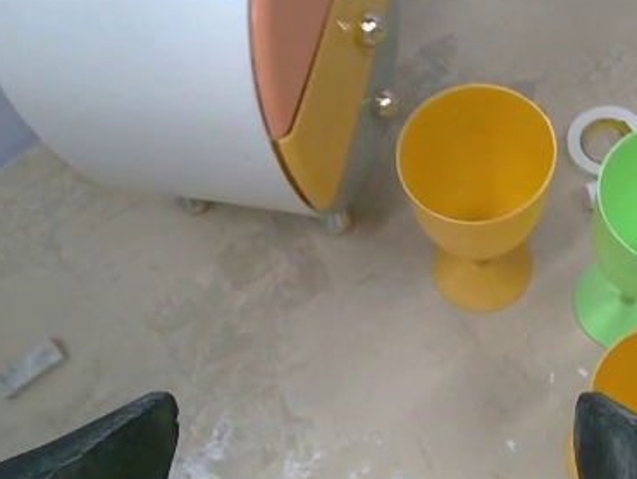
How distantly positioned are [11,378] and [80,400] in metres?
0.060

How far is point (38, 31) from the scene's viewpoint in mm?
386

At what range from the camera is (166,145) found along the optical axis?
40.5cm

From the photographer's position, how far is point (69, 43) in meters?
0.381

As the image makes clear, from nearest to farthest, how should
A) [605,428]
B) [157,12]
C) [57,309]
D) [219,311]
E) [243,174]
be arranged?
[605,428], [157,12], [243,174], [219,311], [57,309]

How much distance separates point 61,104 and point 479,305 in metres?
0.299

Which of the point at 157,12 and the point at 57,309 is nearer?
the point at 157,12

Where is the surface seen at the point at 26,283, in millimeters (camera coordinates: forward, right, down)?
(592, -241, 38)

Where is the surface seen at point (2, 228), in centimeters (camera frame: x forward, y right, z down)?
(62.4, -27.2, -0.8)

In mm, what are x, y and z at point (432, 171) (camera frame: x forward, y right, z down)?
(394, 68, -40)

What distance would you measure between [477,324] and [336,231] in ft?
0.441

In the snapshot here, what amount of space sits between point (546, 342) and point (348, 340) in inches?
5.71

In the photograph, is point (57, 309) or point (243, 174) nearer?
point (243, 174)

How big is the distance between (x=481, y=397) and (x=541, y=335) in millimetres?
63

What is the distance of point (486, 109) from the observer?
373 mm

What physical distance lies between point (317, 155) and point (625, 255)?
185 mm

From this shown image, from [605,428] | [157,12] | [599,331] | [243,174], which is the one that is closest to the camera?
[605,428]

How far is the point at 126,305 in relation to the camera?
1.833 feet

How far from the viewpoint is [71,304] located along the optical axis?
0.573 metres

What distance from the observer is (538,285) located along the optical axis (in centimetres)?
47.7

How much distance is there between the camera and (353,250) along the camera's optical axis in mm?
527

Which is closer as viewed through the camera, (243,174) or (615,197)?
(615,197)

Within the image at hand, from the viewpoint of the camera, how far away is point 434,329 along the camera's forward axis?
0.484 m
